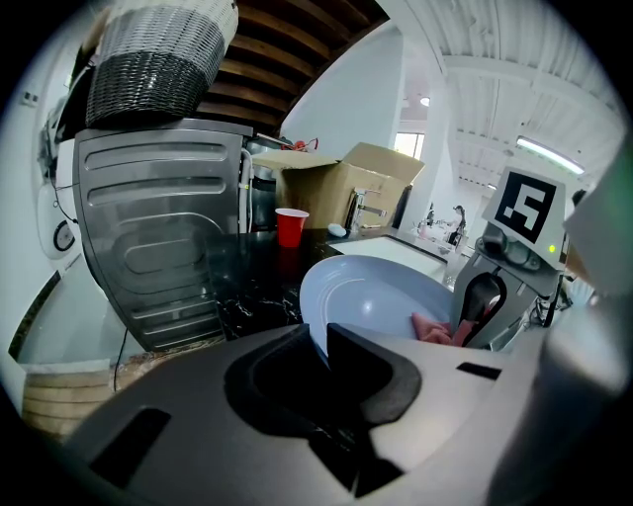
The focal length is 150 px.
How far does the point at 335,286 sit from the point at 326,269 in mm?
28

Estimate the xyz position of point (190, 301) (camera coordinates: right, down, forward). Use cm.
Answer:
(-46.4, 17.8, 43.4)

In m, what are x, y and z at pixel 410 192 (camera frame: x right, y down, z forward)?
(1.119, -0.735, 1.560)

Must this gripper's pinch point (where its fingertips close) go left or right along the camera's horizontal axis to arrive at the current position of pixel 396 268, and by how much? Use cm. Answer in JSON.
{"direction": "right", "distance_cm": 13.9}

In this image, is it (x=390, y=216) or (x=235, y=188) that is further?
(x=390, y=216)

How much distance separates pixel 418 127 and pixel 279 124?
127.82 inches

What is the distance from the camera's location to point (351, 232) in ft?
1.888

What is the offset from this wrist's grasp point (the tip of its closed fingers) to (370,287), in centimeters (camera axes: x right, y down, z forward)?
(8.0, 0.4, 13.1)

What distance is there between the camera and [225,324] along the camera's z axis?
0.131m

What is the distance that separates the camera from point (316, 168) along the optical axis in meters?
0.566

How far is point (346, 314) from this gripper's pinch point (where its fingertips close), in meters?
0.082

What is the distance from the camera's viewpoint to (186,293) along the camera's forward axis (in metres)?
0.415

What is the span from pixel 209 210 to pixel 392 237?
0.753 meters

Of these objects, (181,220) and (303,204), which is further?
(303,204)

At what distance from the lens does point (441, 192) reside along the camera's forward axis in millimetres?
2888

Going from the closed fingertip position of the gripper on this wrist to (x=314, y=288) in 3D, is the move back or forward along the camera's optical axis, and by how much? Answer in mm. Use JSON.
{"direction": "forward", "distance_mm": 72}

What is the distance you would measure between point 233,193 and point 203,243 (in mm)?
186

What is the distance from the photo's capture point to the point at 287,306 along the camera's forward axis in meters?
0.176

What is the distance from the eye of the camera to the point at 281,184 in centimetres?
78.6

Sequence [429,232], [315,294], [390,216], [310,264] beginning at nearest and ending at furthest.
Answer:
1. [315,294]
2. [310,264]
3. [390,216]
4. [429,232]

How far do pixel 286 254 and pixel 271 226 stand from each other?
126.8 centimetres

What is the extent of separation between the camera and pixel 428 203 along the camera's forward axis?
145.2 centimetres

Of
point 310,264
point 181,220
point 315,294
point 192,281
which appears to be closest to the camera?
point 315,294

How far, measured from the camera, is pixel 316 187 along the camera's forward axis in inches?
23.11

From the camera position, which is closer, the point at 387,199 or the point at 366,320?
the point at 366,320

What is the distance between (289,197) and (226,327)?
72.0cm

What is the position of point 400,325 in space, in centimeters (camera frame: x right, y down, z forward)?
(11.2, 9.9, 17.8)
